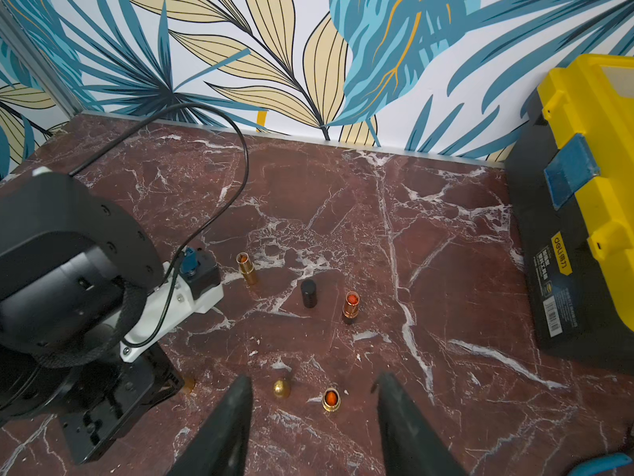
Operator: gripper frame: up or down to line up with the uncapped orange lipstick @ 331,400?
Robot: down
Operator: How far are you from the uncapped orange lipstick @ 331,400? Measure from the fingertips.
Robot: about 0.203 m
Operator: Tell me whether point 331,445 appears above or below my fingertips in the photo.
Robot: below
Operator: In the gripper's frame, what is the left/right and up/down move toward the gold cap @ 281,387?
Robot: left by 0.036 m; down by 0.181 m
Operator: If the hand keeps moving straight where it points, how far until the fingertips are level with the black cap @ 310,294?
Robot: about 0.210 m
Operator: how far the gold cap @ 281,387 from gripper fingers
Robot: about 0.225 m
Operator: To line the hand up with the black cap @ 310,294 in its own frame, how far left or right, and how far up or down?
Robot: left by 0.006 m; down by 0.126 m
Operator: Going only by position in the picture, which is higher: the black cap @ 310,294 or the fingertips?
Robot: the black cap @ 310,294
